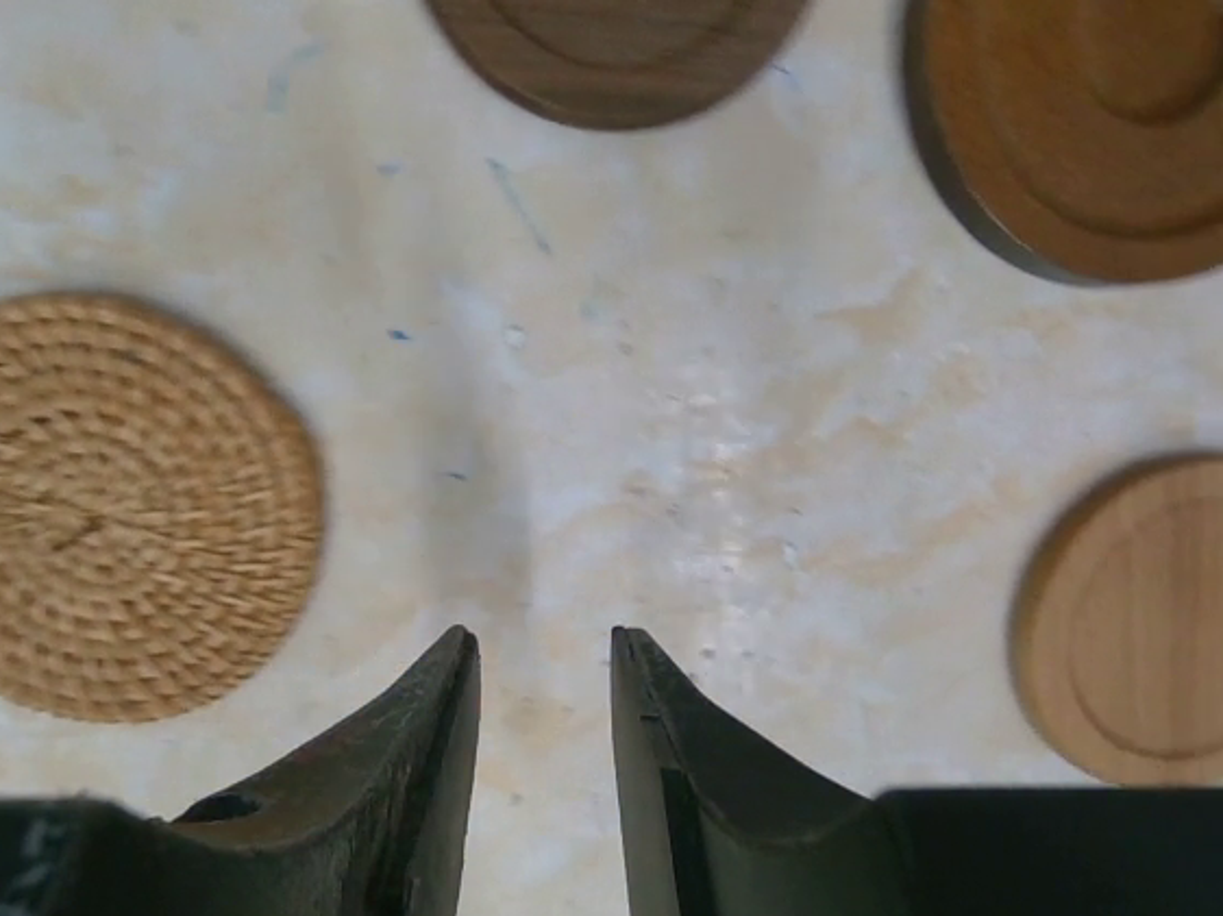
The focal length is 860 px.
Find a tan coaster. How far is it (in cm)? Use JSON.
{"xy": [96, 494], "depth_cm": 19.0}
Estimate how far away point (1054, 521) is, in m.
0.214
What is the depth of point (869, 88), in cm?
18.9
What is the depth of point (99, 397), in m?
0.186
